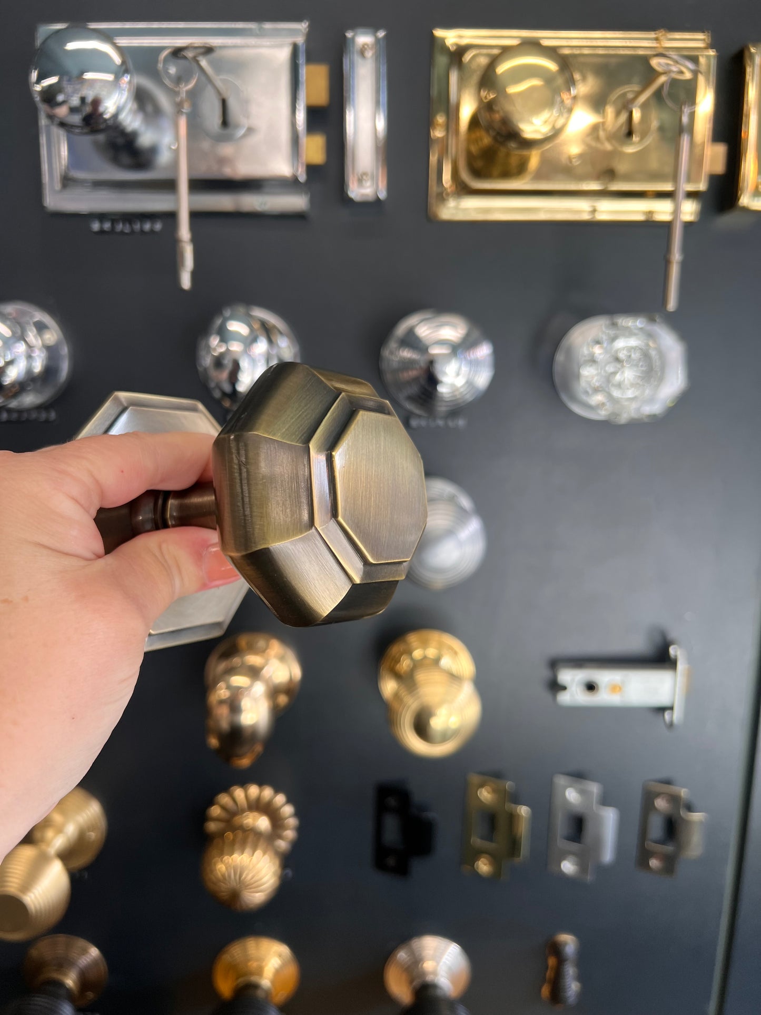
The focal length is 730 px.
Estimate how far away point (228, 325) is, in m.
0.401
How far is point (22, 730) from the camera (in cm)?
30.1
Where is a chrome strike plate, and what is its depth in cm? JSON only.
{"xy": [364, 114], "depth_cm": 40.4}
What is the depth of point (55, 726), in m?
0.306
